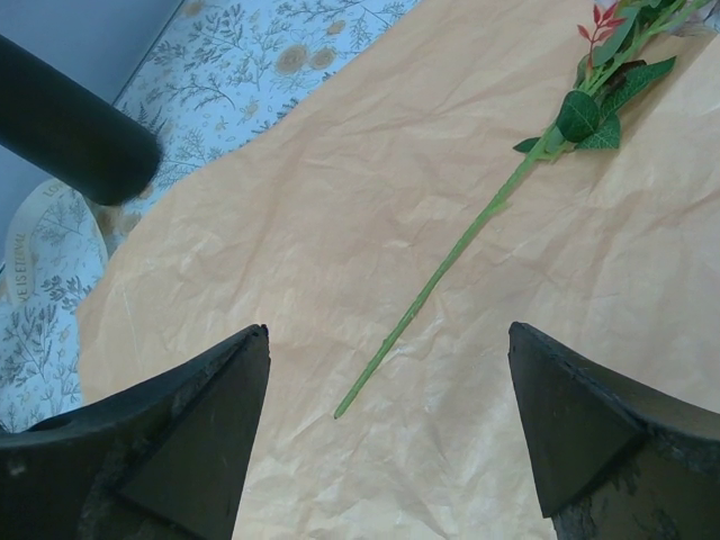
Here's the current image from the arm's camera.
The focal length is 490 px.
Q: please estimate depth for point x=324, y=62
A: That's 488 millimeters.
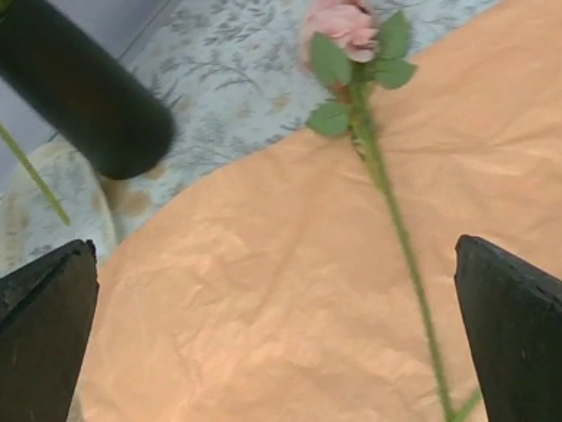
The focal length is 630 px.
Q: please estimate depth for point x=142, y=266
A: That's 556 millimeters.
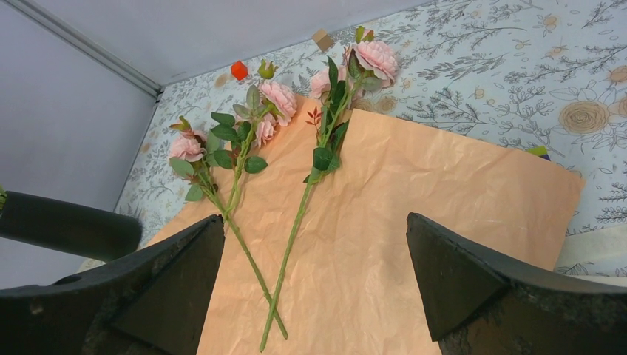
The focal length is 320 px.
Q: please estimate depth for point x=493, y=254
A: That's 94 millimeters.
